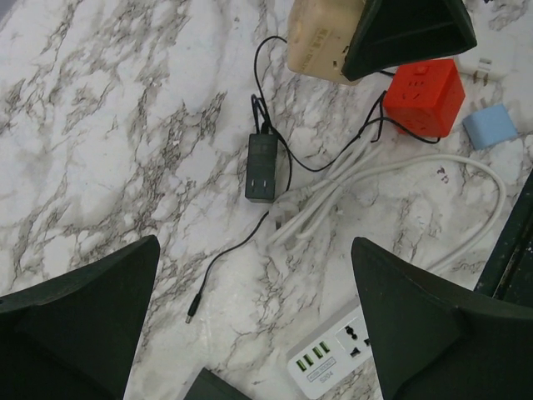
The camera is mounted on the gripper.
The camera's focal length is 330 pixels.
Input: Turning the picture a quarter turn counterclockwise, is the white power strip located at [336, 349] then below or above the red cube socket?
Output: below
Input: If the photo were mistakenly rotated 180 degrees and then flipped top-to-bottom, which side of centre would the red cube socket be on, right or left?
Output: left
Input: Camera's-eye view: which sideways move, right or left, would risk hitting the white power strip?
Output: right
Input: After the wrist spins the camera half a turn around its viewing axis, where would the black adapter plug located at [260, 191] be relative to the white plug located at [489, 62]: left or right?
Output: right
